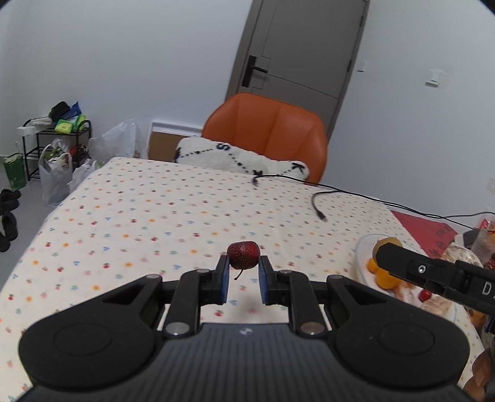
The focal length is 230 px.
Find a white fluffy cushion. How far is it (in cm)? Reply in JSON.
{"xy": [238, 159], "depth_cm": 77.1}
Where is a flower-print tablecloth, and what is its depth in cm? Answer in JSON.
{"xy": [161, 216], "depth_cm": 30.6}
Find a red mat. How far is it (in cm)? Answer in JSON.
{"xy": [424, 227], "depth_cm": 54.2}
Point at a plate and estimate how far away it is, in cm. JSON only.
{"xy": [363, 247], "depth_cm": 30.6}
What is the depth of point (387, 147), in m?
1.109
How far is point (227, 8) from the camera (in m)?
1.123
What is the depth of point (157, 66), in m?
1.280
